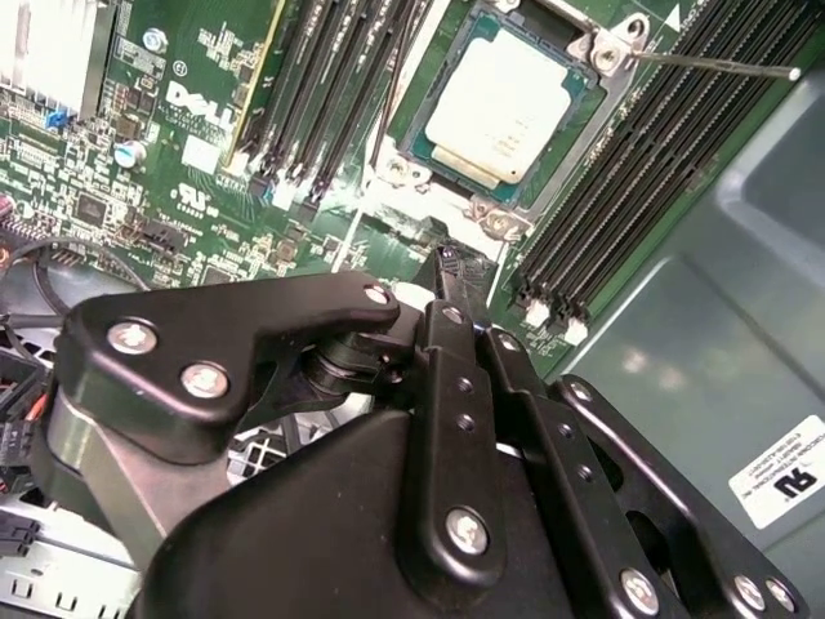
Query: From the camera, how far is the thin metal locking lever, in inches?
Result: It's about 5.4 in away.
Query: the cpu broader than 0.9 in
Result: yes
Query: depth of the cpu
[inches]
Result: That's 7.2 in.
